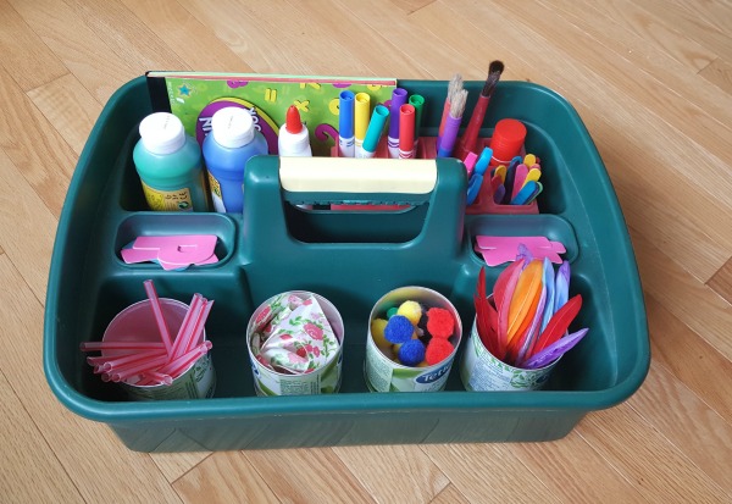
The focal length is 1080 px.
Prompt: Compute the depth of the tin can @ (149, 332) in camera coordinates.
Response: Its depth is about 28.9 inches.

Prompt: Please verify whether the lens is less than 60 inches from the can with printed label @ (397, 371). True or false?
Response: true

Prompt: Report the depth value at point (595, 430).
Response: The camera is 30.2 inches from point (595, 430).

